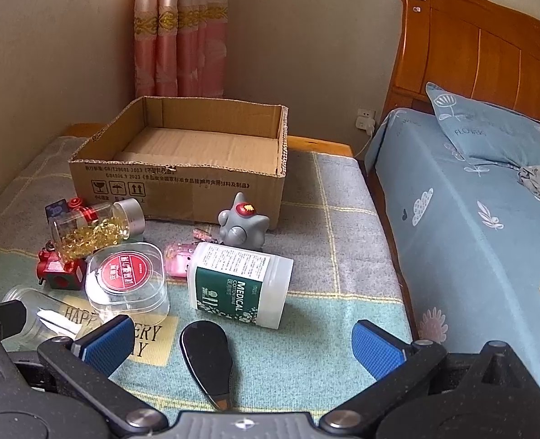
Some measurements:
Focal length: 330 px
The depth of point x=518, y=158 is 101.4 centimetres.
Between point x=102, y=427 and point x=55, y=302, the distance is 29.2 centimetres.
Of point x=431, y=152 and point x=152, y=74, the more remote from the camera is point x=431, y=152.
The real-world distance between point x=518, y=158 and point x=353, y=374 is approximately 120.8 centimetres.
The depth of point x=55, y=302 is 27.5 centimetres.
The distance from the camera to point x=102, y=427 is 4.7 centimetres.
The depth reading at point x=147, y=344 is 26.2 centimetres.
